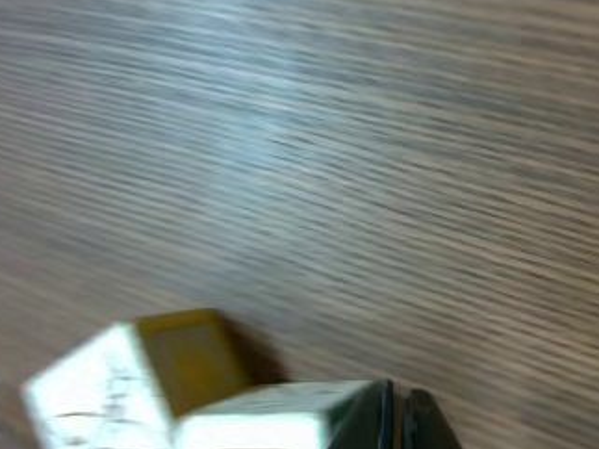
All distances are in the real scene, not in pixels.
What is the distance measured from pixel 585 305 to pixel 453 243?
3.0 centimetres

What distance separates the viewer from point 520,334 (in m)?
0.121

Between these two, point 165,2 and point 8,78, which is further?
point 8,78

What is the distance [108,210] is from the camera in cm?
17.1

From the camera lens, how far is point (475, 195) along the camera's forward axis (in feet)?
0.412

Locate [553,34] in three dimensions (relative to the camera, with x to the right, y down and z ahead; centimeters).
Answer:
(5.3, -4.0, 11.8)

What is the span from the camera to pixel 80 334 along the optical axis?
17.4 cm

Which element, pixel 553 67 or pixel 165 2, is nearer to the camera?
pixel 553 67

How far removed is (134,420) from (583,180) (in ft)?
0.334

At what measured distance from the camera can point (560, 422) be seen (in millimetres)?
117

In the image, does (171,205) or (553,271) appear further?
(171,205)

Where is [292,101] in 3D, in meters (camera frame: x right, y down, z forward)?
(-0.001, -0.030, 0.147)

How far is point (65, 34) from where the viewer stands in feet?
0.591

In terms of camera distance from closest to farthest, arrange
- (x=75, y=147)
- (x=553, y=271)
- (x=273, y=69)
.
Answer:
1. (x=553, y=271)
2. (x=273, y=69)
3. (x=75, y=147)

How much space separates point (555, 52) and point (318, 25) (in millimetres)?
56

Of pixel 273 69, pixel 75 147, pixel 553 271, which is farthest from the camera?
pixel 75 147

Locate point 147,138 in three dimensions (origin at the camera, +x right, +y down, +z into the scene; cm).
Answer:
(-3.9, -2.3, 16.6)

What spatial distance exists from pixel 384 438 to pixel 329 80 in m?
0.090

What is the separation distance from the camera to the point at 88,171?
175 mm

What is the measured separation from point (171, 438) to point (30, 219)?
0.090 meters

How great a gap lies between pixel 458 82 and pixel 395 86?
15mm

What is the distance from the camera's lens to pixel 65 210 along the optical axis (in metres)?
0.178

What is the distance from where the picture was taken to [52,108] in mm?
182
